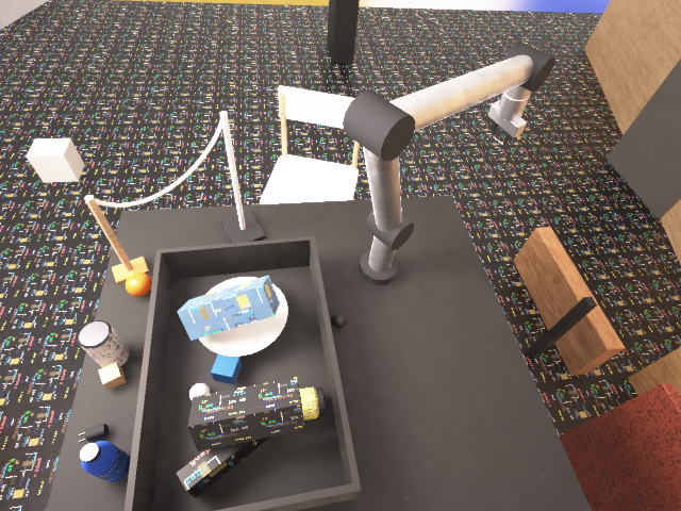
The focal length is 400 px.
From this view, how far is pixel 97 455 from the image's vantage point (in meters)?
0.71

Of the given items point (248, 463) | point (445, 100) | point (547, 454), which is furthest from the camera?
point (547, 454)

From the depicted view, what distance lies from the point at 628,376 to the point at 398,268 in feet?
5.48

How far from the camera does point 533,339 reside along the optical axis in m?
2.11

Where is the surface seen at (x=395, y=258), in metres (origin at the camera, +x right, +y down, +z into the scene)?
(0.158, 0.008, 1.154)

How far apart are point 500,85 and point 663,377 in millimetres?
1742

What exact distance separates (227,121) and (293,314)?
0.50 metres

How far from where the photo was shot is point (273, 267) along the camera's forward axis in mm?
1129

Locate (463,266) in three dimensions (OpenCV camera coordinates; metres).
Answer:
(0.369, 0.034, 1.199)

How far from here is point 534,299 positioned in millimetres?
2246

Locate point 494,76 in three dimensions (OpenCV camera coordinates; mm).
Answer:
(325, -379, 846)

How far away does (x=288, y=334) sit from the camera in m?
1.02

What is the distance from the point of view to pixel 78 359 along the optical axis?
186.1 centimetres

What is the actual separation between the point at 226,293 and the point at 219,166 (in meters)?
2.06

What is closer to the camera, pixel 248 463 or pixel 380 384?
pixel 248 463

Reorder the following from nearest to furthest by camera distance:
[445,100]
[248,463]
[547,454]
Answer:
[445,100] < [248,463] < [547,454]

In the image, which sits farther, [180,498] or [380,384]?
[380,384]

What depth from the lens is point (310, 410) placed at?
85.1cm

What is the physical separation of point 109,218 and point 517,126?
2.28m

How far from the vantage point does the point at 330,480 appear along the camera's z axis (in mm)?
823

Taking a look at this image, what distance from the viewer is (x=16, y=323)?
1945 mm

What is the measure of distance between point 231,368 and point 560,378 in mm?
1761
